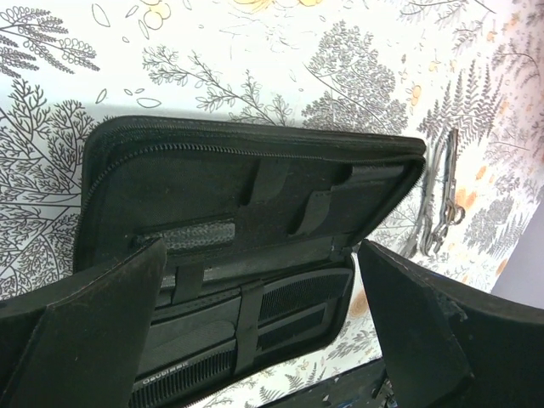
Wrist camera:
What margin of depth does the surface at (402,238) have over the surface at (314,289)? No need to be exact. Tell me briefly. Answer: Just about 3 inches.
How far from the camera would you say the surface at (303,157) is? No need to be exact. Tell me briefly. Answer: Approximately 6 inches.
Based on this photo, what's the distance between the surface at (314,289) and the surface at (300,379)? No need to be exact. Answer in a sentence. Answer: I get 6 inches.
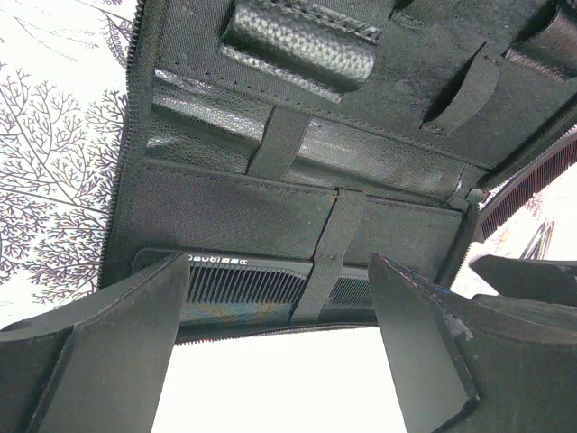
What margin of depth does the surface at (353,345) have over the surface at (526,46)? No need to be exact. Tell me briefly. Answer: Just about 4 inches.
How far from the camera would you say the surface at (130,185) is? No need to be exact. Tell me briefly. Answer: Approximately 5 inches.
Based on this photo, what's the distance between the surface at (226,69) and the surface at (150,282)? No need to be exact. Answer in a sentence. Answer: I get 3 inches.
